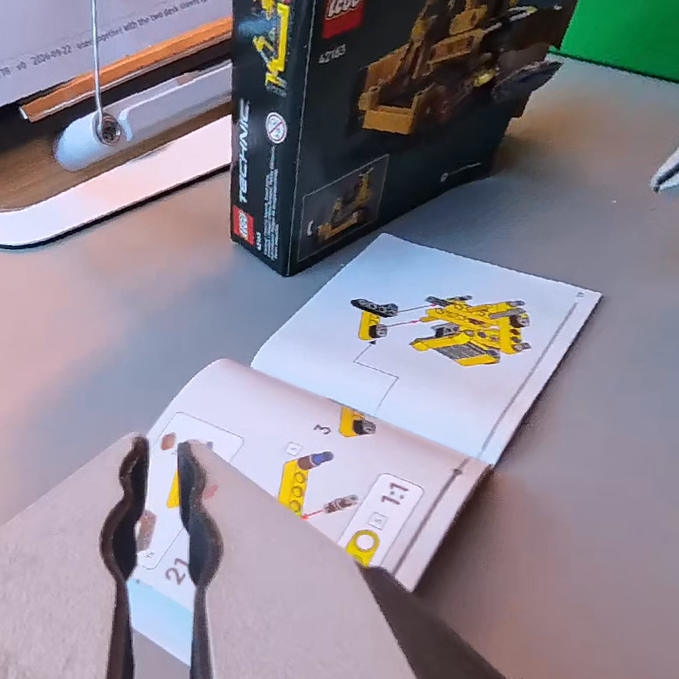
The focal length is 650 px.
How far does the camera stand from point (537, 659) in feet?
0.617

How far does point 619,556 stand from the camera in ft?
0.724

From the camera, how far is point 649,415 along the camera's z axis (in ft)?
0.897

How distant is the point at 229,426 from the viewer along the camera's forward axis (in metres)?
0.218

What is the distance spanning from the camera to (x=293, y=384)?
26.3 cm

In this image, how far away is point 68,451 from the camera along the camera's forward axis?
0.230 metres
